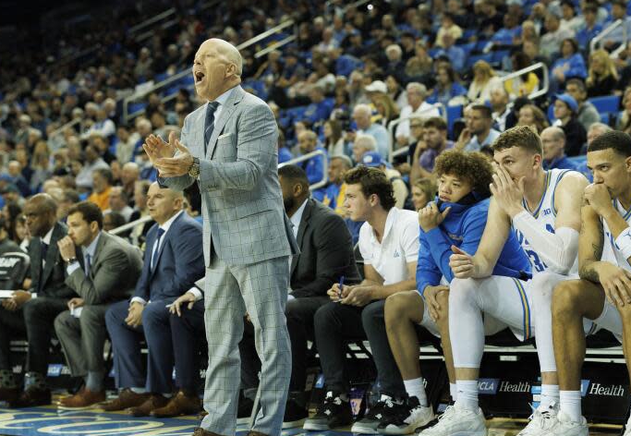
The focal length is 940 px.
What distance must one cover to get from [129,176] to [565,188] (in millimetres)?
6945

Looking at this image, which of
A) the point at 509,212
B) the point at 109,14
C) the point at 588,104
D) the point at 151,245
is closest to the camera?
the point at 509,212

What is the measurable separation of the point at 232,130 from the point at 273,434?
1.30 meters

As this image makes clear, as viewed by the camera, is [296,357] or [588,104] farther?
[588,104]

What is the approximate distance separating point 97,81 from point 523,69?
10.4 metres

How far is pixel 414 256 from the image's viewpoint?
500 centimetres

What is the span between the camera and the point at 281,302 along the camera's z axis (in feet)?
13.3

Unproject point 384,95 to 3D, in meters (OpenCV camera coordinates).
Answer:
(0.73, -1.29, 9.90)

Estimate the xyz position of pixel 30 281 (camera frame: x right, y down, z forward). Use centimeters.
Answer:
(-231, 51, 766)

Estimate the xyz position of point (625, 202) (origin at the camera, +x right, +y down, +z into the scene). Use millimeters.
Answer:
(1301, -64, 3928)

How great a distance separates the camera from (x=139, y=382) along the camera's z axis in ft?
19.0

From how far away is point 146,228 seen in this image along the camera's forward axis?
8.76m

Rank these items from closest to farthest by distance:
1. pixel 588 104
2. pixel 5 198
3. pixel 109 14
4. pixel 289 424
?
pixel 289 424 → pixel 588 104 → pixel 5 198 → pixel 109 14

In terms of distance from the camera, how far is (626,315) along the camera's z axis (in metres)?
3.63

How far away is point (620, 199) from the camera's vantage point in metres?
3.94

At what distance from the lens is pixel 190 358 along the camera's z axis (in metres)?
5.48

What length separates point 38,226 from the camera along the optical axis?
6.61 metres

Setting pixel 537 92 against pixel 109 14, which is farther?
pixel 109 14

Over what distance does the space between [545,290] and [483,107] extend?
3792 millimetres

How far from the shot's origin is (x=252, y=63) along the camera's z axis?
1507 cm

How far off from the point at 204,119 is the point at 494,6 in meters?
8.79

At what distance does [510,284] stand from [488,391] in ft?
2.47

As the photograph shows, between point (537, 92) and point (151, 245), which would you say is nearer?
point (151, 245)
